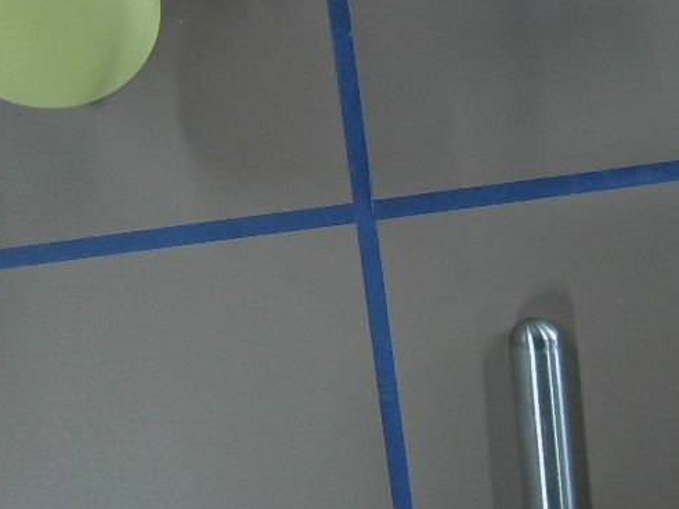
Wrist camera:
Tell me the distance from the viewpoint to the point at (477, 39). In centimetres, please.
The point at (477, 39) sits about 30.1 cm away.
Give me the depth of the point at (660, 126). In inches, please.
12.0 in, roughly.
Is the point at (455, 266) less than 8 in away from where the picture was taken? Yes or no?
no
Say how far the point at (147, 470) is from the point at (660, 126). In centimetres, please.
Estimated: 30.4 cm.
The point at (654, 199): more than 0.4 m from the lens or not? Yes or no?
no
